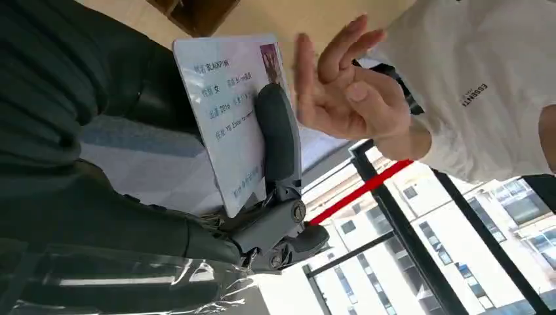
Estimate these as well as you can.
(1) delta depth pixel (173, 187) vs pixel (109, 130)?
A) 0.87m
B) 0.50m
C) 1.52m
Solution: A
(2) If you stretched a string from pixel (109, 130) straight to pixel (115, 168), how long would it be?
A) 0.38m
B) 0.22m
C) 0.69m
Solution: A
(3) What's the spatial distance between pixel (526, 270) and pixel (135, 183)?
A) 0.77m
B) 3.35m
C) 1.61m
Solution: B
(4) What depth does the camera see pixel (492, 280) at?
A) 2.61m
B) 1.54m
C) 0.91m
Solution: A
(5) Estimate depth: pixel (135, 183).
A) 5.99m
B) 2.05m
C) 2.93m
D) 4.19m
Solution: B
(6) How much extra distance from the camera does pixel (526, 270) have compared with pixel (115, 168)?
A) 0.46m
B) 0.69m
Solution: B
